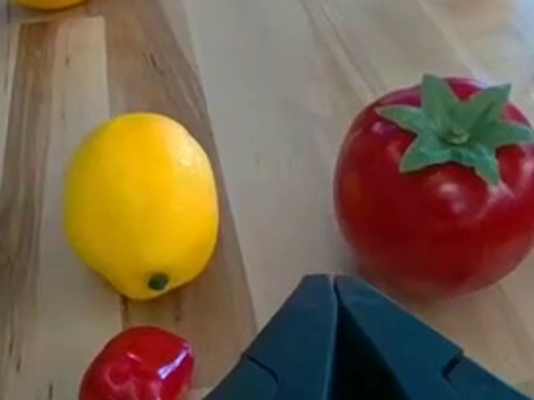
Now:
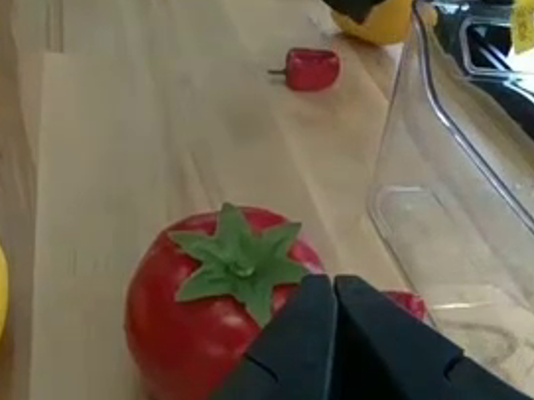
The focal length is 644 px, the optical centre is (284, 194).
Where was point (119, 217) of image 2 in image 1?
[289, 117]
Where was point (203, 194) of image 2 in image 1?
[365, 86]
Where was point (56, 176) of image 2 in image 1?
[219, 85]
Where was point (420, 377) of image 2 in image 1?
on the gripper
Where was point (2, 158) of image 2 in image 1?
[166, 75]
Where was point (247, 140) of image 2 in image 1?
[396, 30]
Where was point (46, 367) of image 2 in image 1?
[257, 260]
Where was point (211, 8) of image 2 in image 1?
out of view
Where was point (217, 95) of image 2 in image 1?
out of view
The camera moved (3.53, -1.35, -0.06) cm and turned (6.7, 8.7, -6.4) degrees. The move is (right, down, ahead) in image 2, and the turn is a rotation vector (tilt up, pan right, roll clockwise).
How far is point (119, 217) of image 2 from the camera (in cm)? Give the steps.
In image 1: (289, 117)
Lens distortion: small
With the camera's turn undone = (289, 117) rotated by (-6.7, -8.7, 6.4) degrees = (195, 188)
Disparity in x = 195 - 119 = 76 px
Pixels from centre = 195 - 284 = -89 px
Depth = (focal length * move right - pixels from centre * move ahead) / disparity = (644 * 3.53 - (-89) * (-0.06)) / 76 = (2273.32 - 5.34) / 76 = 2267.98 / 76 = 29.8 cm
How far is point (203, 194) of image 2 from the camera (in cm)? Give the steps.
In image 1: (365, 86)
Lens distortion: small
With the camera's turn undone = (365, 86) rotated by (-6.7, -8.7, 6.4) degrees = (274, 167)
Disparity in x = 274 - 203 = 71 px
Pixels from centre = 274 - 284 = -10 px
Depth = (focal length * move right - pixels from centre * move ahead) / disparity = (644 * 3.53 - (-10) * (-0.06)) / 71 = (2273.32 - 0.6) / 71 = 2272.72 / 71 = 32.0 cm
